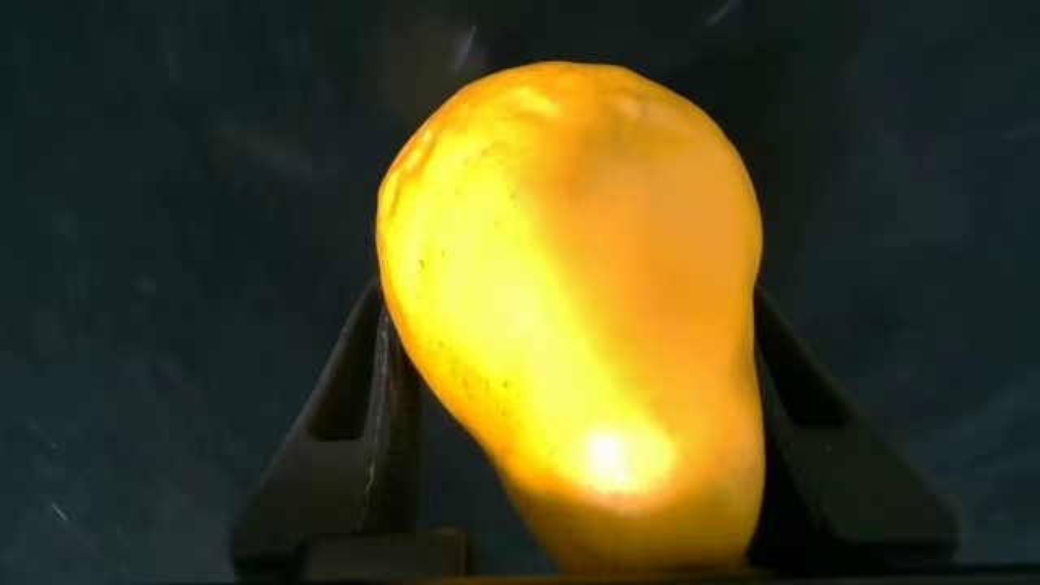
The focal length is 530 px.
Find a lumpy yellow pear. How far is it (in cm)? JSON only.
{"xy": [569, 225], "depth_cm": 7.1}
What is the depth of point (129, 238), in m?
0.139
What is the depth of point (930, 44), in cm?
13.5
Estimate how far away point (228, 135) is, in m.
0.130
